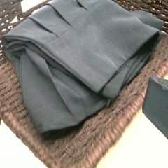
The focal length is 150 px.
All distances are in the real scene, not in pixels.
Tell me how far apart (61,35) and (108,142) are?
19.9 centimetres

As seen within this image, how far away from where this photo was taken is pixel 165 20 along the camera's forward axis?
13.66 inches

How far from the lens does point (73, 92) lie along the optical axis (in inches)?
8.58

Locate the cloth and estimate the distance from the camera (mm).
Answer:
(78,52), 254 mm

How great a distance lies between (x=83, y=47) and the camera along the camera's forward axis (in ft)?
0.868

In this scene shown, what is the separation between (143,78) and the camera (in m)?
0.295

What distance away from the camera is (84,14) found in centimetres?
29.7

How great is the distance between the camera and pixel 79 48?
0.261 metres

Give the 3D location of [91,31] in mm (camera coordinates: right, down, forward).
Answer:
(13, -99, 290)

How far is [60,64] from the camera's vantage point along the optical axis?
226 millimetres

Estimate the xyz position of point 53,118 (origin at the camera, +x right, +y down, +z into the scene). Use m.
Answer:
(-0.040, 0.046, 0.197)

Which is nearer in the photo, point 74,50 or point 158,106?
point 158,106

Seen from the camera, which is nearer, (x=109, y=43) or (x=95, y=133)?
(x=95, y=133)

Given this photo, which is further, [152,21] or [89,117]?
[152,21]

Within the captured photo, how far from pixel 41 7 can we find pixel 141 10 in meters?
0.221

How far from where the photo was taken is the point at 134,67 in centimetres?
28.6

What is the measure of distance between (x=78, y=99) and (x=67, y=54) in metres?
0.074

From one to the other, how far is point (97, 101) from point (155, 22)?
0.199 m
